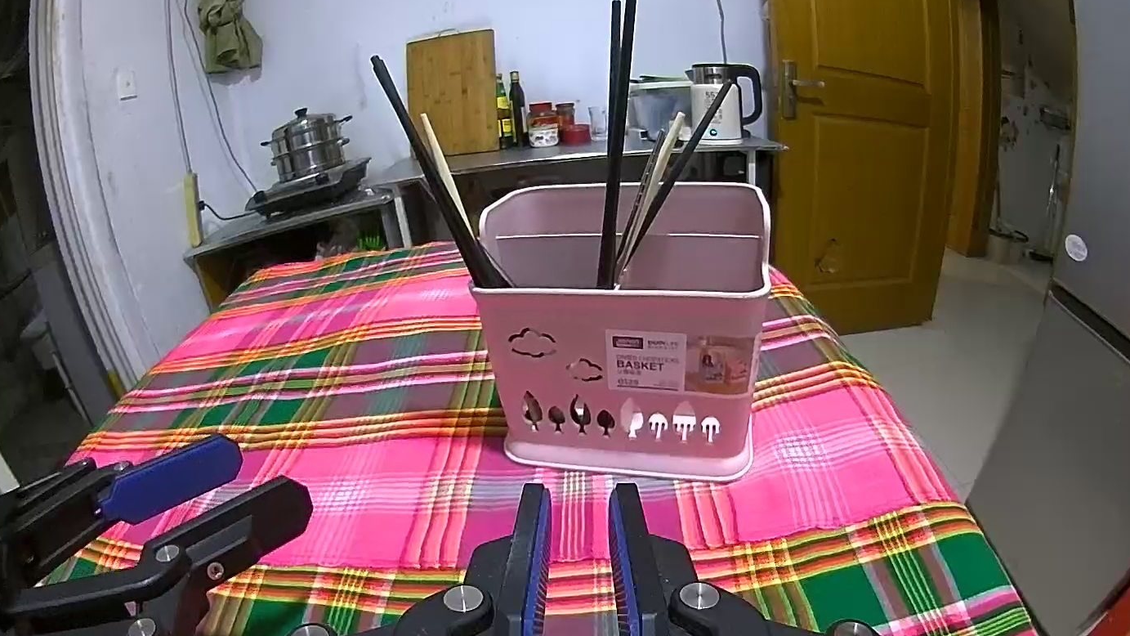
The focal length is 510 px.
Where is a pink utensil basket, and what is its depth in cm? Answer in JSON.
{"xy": [640, 376], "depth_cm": 24.5}
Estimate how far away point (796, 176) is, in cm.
137.7
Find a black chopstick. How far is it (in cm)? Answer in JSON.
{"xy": [485, 273], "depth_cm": 24.6}
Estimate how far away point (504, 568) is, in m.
0.086
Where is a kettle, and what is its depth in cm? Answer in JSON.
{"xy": [707, 78], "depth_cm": 116.8}
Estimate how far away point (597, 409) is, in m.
0.264
